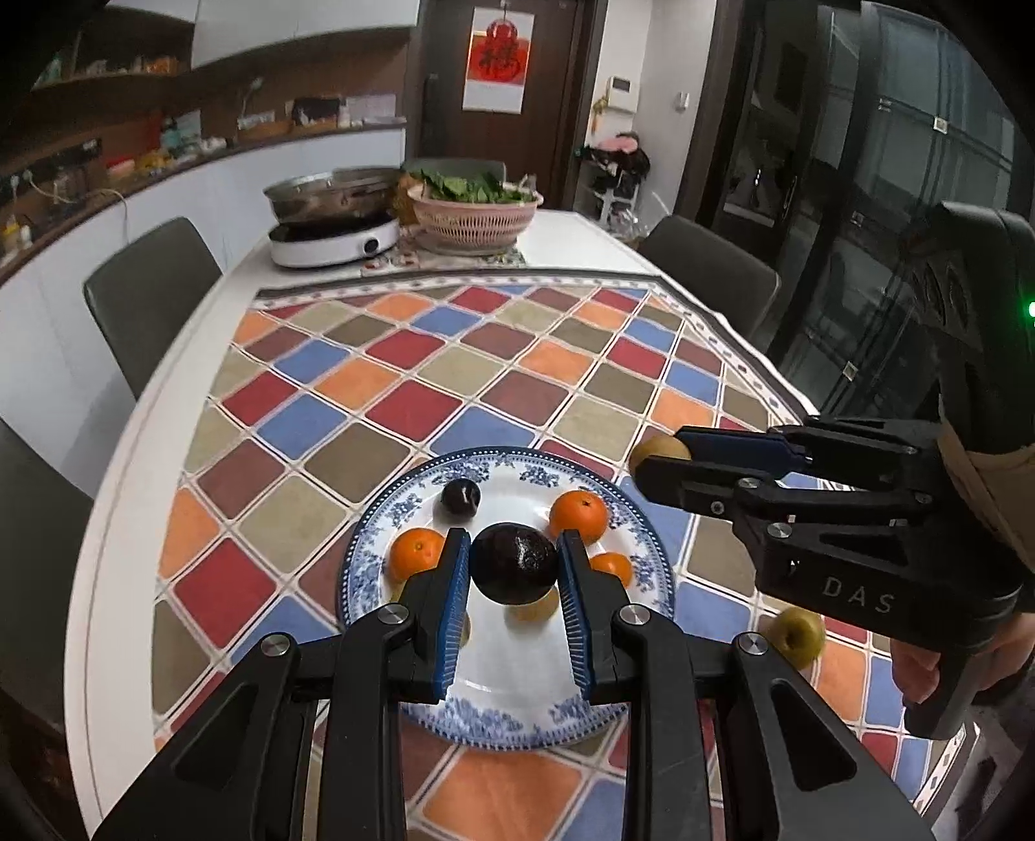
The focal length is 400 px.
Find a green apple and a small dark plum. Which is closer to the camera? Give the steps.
Green apple: at (796, 638), depth: about 19.2 cm
Small dark plum: at (461, 499), depth: about 26.7 cm
Comparison: 19.2 < 26.7
Closer: green apple
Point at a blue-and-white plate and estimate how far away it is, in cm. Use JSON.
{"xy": [382, 524], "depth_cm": 25.9}
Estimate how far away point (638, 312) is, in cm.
57.3
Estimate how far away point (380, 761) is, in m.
0.04
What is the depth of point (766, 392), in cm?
46.7
